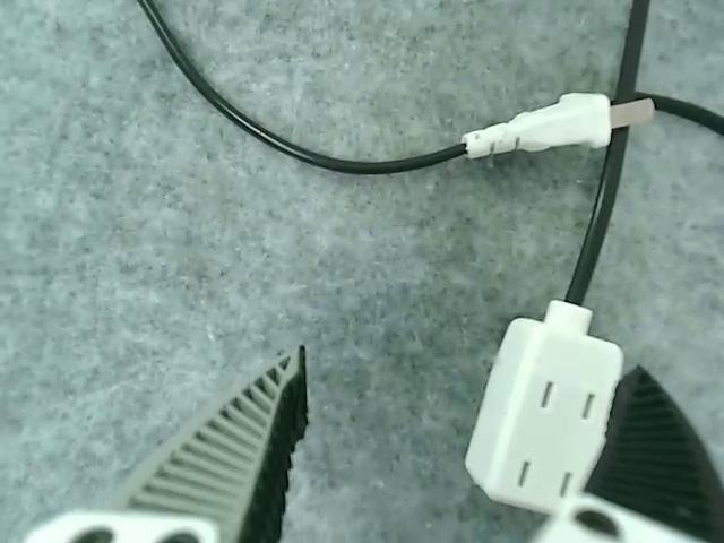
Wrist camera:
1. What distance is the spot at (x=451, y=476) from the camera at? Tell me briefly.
The estimated depth of the spot at (x=451, y=476) from the camera is 16.2 cm.
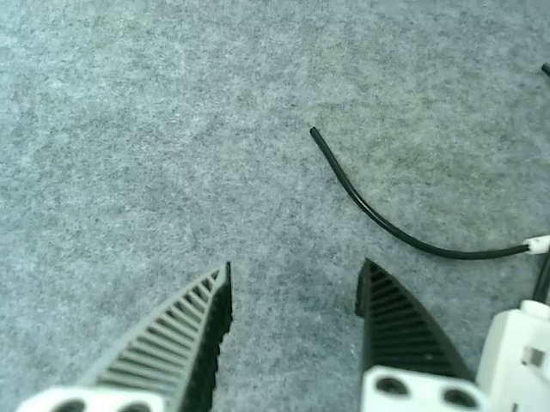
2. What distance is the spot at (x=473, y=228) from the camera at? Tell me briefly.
The estimated depth of the spot at (x=473, y=228) from the camera is 19.1 cm.
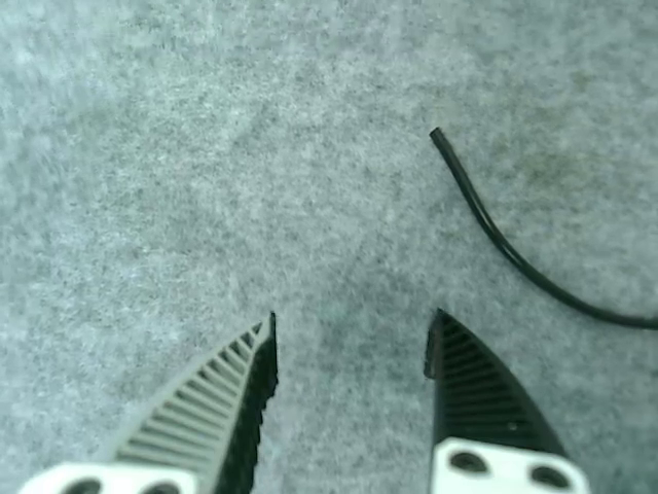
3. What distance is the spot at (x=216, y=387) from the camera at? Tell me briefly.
The estimated depth of the spot at (x=216, y=387) from the camera is 9.9 cm.
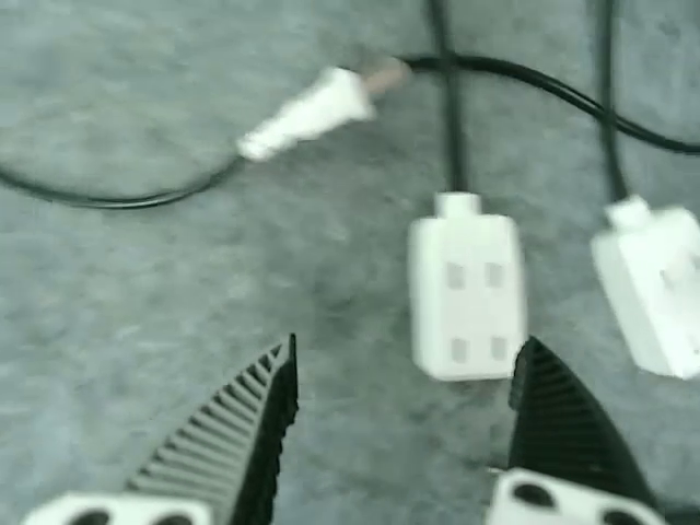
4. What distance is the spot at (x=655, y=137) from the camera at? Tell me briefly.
The estimated depth of the spot at (x=655, y=137) from the camera is 13.7 cm.
